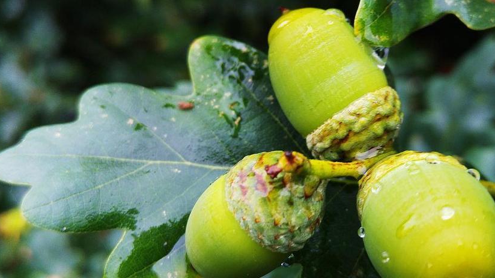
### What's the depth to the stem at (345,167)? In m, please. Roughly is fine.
0.14 m

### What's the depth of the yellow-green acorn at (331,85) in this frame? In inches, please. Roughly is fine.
5 in

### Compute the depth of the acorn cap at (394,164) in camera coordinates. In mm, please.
134 mm

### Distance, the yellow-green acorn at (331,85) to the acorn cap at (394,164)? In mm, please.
16 mm

